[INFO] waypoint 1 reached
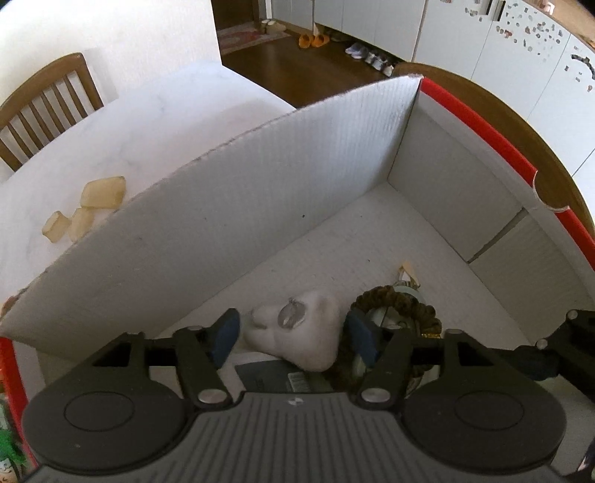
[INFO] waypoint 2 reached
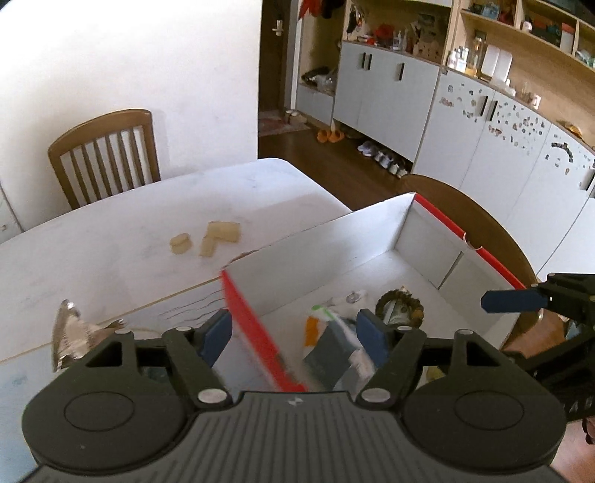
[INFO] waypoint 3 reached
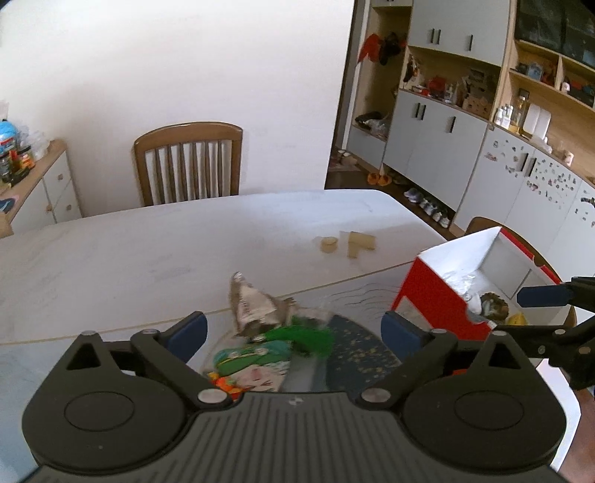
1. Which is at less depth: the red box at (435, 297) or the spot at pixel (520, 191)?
That's the red box at (435, 297).
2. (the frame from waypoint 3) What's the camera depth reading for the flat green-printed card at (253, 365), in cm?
The flat green-printed card at (253, 365) sits about 25.9 centimeters away.
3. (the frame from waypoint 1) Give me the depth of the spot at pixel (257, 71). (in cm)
166.6 centimeters or so.
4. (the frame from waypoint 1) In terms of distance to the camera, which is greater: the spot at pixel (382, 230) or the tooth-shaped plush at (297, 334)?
The spot at pixel (382, 230) is further.
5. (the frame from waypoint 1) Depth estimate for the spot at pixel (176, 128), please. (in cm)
I'd say 27.3 centimeters.
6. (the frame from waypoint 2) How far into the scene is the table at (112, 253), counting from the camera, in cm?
37.8 centimeters or so.
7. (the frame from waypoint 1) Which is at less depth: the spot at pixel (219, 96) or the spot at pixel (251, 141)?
The spot at pixel (251, 141) is closer to the camera.
